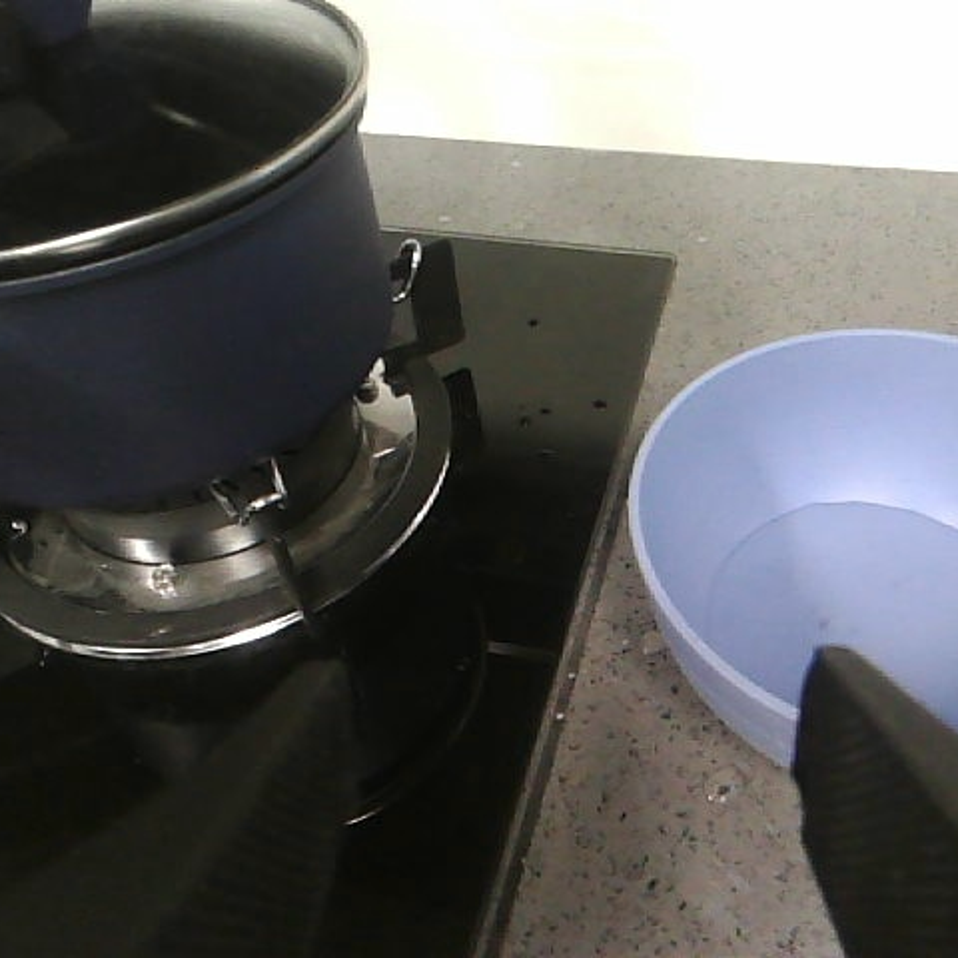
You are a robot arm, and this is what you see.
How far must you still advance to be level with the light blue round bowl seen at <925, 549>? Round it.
Depth-wise, along the approach, the light blue round bowl seen at <925, 549> lies in front of the fingers by 8 in.
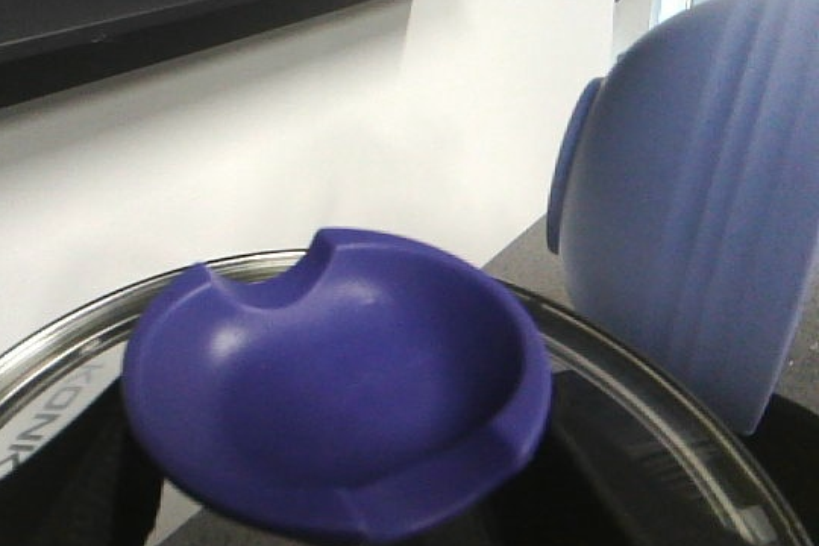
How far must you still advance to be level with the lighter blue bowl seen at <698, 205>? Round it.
Depth-wise, along the approach, the lighter blue bowl seen at <698, 205> lies in front of the fingers by 4 in.
